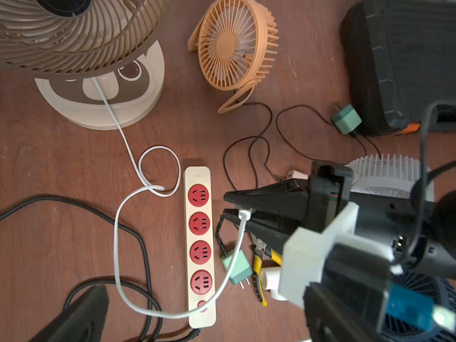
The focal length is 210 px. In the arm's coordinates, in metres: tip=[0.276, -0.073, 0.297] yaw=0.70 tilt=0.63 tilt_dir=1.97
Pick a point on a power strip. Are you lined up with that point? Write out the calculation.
Power strip: pixel (198, 180)
Where the gripper would land, going straight down: (173, 223)
Gap right in the image ≈ 0.041 m
Gap up in the image ≈ 0.072 m
Image right, in the arm's axes = (cos(yaw), sin(yaw)) = (cos(0.70), sin(0.70)) = (0.765, 0.644)
Image up, in the arm's axes = (-sin(yaw), cos(yaw)) = (-0.644, 0.765)
Move = gap right * image right + gap up * image up = 0.041 * (0.765, 0.644) + 0.072 * (-0.644, 0.765) = (-0.015, 0.081) m
Target = tip + move = (0.276, -0.073) + (-0.015, 0.081) = (0.261, 0.008) m
Length of the move = sqrt((-0.015)^2 + 0.081^2) = 0.082 m
Lined up (within 0.02 m)? 0.082 >= 0.02, so no
